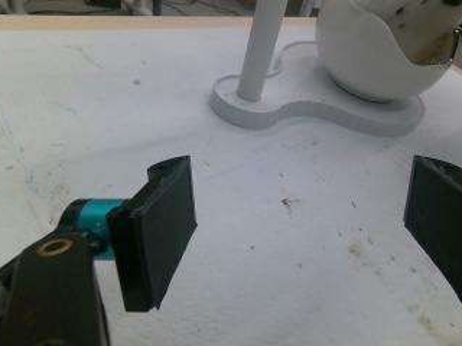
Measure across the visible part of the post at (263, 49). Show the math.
Actual size ≈ 2.0 cm
Opposite edges: (247, 45), (274, 52)
Size in the image = √((274 − 247)² + (52 − 45)²) = 28 px
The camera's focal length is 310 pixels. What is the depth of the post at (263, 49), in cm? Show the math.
Distance from the camera = focal length × actual size ÷ size in the image = 310 × 2.0 ÷ 28 = 22.1 cm
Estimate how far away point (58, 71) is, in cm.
23.4
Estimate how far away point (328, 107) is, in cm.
28.7
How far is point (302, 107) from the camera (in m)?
0.281
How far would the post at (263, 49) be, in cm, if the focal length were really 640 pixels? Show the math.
Distance from the camera = focal length × actual size ÷ size in the image = 640 × 2.0 ÷ 28 = 45.7 cm
